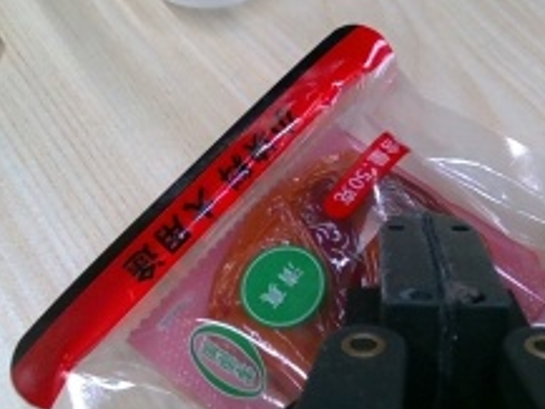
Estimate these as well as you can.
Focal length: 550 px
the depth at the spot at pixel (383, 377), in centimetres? 6.1 centimetres
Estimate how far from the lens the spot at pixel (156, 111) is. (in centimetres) 15.9 centimetres
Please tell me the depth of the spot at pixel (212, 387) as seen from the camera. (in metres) 0.102 metres
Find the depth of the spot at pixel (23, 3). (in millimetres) 179 millimetres
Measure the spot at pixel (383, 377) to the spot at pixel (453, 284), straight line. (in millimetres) 21 millimetres
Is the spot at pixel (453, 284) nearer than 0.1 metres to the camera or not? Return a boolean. True
